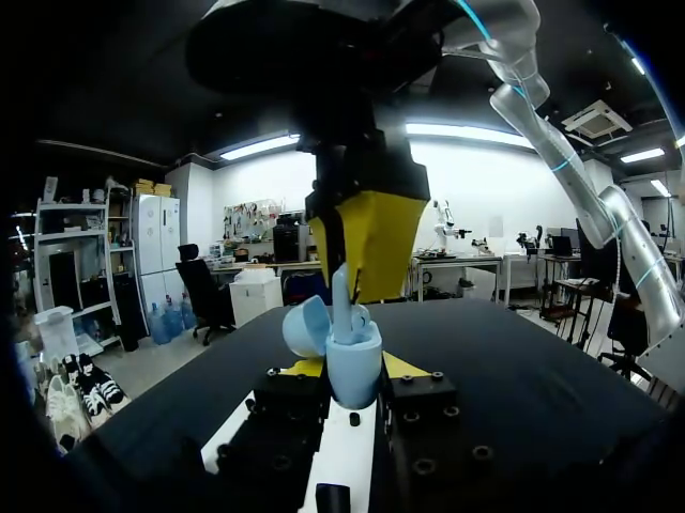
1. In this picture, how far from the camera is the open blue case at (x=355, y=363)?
Estimated at 0.08 meters.
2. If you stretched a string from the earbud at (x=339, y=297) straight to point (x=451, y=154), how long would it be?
They're about 3.54 meters apart.
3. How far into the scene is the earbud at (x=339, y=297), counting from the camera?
Roughly 0.09 meters from the viewpoint.
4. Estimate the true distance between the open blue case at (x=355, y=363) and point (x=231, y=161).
I get 4.25 meters.
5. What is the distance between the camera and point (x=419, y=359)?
Looks like 0.33 meters.
